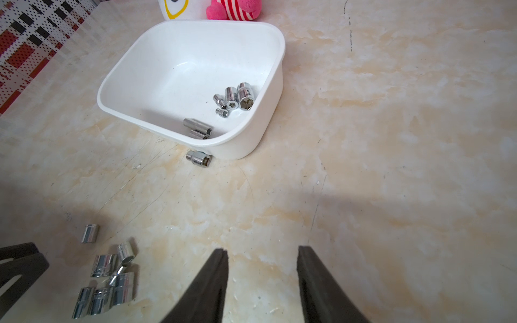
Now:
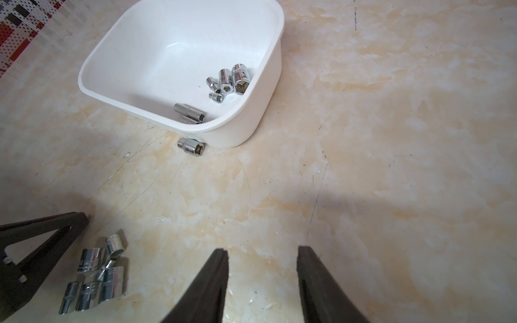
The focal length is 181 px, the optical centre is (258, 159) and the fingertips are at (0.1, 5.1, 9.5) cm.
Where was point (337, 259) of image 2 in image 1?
[336, 266]
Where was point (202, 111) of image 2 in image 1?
[209, 126]
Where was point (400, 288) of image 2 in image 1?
[396, 293]
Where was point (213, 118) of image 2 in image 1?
[220, 133]
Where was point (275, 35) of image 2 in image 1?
[277, 59]
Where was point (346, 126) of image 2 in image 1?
[344, 139]
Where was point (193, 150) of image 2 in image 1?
[201, 162]
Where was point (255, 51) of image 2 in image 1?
[258, 70]
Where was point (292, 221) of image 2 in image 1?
[294, 230]
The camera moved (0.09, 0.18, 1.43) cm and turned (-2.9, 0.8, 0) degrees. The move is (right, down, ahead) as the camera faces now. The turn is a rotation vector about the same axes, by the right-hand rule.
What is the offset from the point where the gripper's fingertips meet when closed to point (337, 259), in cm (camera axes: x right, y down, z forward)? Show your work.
Same point in image 1: (336, 266)
Lens distortion: small
With the camera's turn undone = (336, 266) rotated by (2.9, -0.8, 0) degrees = (331, 253)
Shift in x = 331 − 337 = -6 px, too small to triangulate
Depth by eye ≈ 15.5 cm
Right of the camera ≈ 6.7 cm
Down from the camera ≈ 8.0 cm
From the fingertips = (right, down, depth) − fingertips = (6.7, 8.0, 15.5) − (0.1, 5.1, 9.5) = (6.6, 2.9, 6.0) cm
Between the fingers? no
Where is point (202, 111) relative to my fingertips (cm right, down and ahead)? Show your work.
Same point in image 1: (209, 126)
Lens distortion: small
With the camera's turn undone = (209, 126) rotated by (2.9, -0.8, 0) degrees = (206, 116)
Shift in y = 116 − 111 = 5 px, too small to triangulate
Depth by eye ≈ 24.5 cm
Right of the camera ≈ -7.6 cm
Down from the camera ≈ -6.0 cm
From the fingertips = (right, down, depth) − fingertips = (-7.6, -6.0, 24.5) − (0.1, 5.1, 9.5) = (-7.7, -11.1, 15.0) cm
Between the fingers? no
